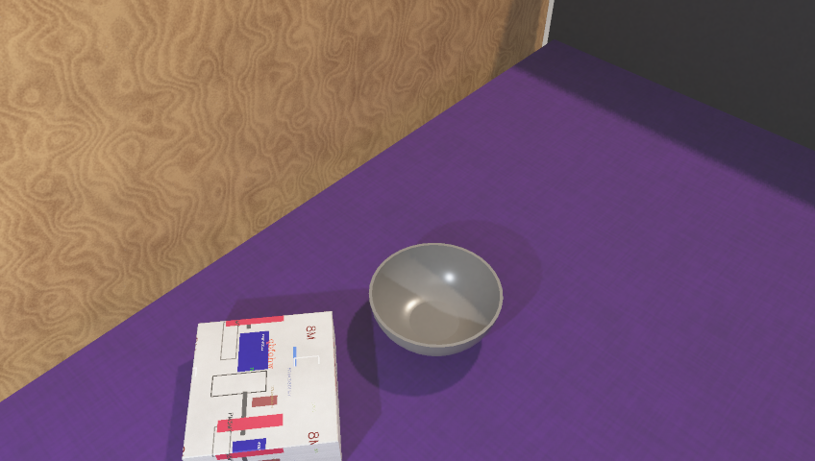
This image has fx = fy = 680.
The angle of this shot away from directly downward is 44 degrees.
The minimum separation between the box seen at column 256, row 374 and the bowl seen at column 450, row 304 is 4 centimeters.
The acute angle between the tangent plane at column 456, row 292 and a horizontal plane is 38 degrees.
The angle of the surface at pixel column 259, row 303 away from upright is 90 degrees.
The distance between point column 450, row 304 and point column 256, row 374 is 22 centimeters.
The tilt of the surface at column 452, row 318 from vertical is 90 degrees.
